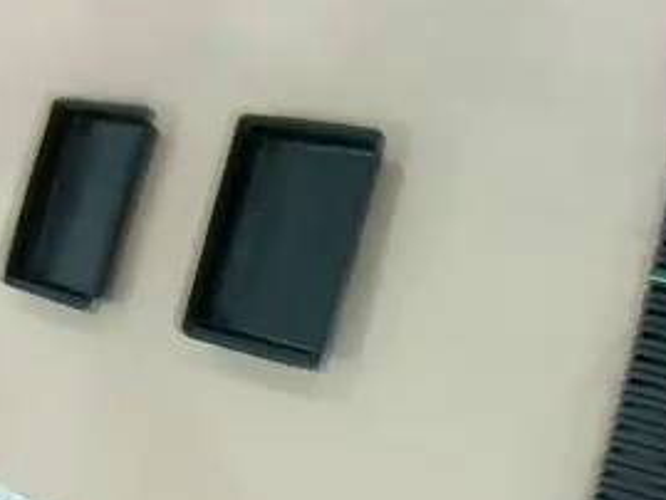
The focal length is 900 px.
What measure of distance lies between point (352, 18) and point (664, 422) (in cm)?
41.7

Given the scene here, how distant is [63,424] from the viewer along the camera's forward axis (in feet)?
2.632

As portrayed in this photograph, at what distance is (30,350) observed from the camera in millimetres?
839

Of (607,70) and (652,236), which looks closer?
(652,236)

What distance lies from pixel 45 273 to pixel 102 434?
0.574 feet

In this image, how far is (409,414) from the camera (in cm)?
64.3

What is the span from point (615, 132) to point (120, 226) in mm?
433

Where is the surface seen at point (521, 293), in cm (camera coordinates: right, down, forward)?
(13.3, 3.0, 62.1)

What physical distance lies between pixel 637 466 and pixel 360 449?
0.697ft

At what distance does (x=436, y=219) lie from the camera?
664 millimetres

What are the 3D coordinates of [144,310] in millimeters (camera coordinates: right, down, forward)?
(-168, 51, 779)

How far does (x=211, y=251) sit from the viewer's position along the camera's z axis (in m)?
0.728

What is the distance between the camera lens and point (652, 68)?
1.995 feet

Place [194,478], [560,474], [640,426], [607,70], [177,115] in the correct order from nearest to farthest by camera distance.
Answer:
[640,426] → [560,474] → [607,70] → [194,478] → [177,115]

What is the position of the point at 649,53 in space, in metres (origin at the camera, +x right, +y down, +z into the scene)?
(0.227, -0.149, 0.611)

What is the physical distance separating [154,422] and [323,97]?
309 mm

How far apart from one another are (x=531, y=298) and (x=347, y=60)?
10.14 inches

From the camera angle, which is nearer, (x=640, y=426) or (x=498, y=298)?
(x=640, y=426)

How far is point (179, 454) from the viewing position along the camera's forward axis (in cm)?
73.2

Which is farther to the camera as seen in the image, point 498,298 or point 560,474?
point 498,298

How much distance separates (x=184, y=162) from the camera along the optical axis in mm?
790

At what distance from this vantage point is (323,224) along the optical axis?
27.89 inches

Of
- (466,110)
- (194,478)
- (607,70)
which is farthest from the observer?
(194,478)
